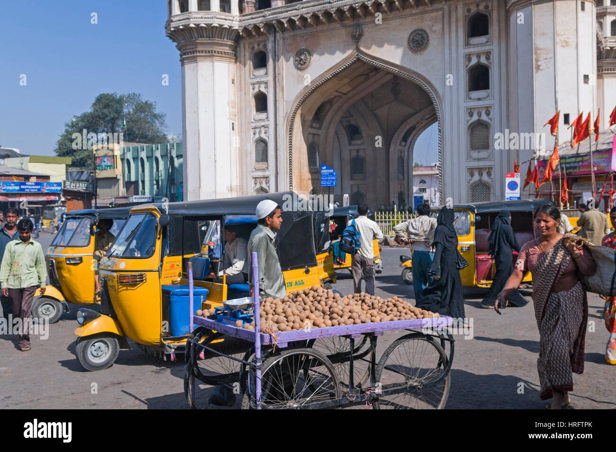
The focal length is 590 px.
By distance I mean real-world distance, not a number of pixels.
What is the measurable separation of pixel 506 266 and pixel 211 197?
20.7 metres

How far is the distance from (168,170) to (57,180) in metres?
15.0

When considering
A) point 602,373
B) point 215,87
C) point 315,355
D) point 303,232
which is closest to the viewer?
point 315,355

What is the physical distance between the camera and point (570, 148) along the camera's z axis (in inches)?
825

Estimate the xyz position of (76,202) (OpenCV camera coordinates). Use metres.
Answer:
(-19.41, -1.99, 49.44)

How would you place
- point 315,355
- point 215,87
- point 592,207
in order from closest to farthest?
point 315,355
point 592,207
point 215,87

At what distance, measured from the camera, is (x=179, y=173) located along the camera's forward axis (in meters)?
45.8

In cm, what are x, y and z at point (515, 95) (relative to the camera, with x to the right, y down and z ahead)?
(793, -498, 2255)

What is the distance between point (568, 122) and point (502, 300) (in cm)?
1912

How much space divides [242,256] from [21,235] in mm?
2824

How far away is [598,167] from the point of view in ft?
61.9

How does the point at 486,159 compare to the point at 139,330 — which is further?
the point at 486,159

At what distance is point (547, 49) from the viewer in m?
21.3

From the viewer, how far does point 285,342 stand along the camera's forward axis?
3.80 m

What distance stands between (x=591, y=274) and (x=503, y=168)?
20404 millimetres

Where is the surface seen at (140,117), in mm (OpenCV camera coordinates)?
(-20997, -13564, 73688)

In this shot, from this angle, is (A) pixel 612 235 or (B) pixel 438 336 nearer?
(B) pixel 438 336

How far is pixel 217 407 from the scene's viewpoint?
15.1ft

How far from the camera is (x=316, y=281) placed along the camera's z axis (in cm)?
812

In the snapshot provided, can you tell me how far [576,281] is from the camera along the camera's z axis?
4316mm

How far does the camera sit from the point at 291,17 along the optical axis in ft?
89.5

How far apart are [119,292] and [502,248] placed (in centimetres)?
626

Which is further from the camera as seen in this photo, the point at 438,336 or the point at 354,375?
the point at 354,375
